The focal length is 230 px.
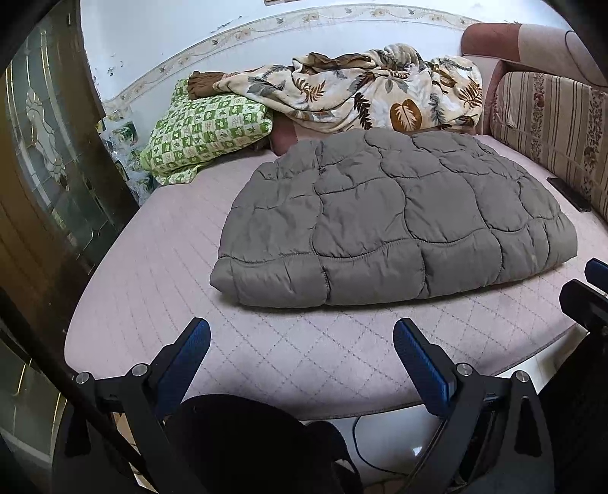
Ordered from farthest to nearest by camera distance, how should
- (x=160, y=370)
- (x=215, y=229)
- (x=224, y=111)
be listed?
(x=224, y=111)
(x=215, y=229)
(x=160, y=370)

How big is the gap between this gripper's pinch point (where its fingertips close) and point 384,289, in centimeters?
11.9

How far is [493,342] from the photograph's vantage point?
192 mm

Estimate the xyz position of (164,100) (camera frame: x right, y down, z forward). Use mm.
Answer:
(-685, -760, 826)

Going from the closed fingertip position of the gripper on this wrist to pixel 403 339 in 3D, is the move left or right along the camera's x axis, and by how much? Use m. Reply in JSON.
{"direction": "right", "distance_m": 0.049}

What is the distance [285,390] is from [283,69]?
98.3cm

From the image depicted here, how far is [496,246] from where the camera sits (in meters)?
0.188

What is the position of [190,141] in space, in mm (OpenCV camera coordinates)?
(-376, -376, 659)

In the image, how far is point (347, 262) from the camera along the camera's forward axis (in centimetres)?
22.0

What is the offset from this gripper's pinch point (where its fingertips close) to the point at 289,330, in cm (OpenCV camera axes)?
(-1.5, 5.4, 13.1)

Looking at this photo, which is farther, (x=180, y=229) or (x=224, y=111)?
(x=224, y=111)

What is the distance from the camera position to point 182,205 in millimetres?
620

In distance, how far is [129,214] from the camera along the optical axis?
97.9 centimetres

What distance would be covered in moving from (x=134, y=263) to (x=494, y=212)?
2.216 feet

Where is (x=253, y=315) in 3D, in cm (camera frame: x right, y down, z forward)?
(-6.2, 7.8, 28.4)

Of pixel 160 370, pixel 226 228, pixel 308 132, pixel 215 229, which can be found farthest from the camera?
pixel 308 132

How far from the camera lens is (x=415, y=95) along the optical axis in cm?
59.1

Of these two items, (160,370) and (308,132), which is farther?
(308,132)

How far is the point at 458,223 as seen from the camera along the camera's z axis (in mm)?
203

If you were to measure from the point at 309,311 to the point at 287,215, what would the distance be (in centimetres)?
11.7

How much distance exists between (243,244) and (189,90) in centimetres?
85.2

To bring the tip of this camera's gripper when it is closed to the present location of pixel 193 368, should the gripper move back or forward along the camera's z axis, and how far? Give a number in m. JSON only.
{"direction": "back", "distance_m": 0.040}

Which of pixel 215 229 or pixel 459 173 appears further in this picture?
pixel 215 229

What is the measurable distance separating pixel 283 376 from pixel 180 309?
0.191m

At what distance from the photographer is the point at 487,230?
0.195m

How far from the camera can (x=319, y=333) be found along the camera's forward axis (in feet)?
0.830

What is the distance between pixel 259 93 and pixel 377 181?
23.22 inches
